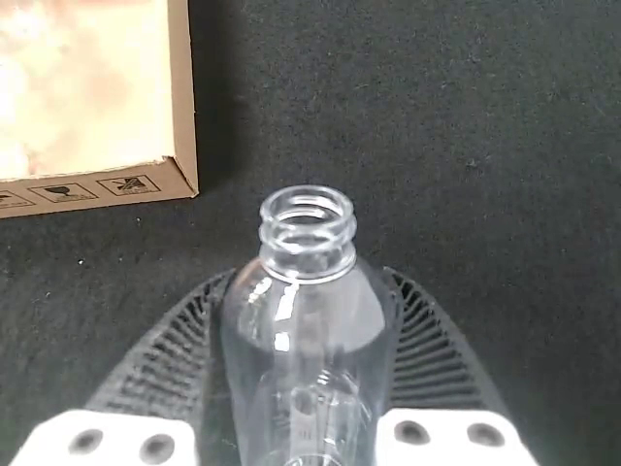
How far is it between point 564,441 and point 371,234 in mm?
133

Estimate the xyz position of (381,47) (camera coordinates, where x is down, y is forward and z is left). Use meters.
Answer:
(-0.110, 0.266, -0.046)

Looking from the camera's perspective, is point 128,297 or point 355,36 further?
point 355,36

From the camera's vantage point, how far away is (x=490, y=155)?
0.804 ft

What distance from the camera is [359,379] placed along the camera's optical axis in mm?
121

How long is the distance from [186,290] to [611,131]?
25.0 centimetres

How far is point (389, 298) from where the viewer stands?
0.432ft

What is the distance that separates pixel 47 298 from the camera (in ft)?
0.744

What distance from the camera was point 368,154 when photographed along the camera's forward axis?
247 millimetres

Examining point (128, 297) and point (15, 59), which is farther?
point (15, 59)

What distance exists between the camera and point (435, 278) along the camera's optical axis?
228 millimetres

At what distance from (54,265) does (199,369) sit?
160mm

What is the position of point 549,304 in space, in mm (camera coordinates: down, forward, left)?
(38, 223, -124)

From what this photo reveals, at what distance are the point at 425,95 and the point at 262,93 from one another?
9.5 centimetres

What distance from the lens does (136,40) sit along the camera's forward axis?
26.9 cm

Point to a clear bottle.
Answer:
(309, 291)

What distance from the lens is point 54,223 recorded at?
0.237m

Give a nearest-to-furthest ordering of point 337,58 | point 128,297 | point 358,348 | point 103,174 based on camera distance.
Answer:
1. point 358,348
2. point 103,174
3. point 128,297
4. point 337,58
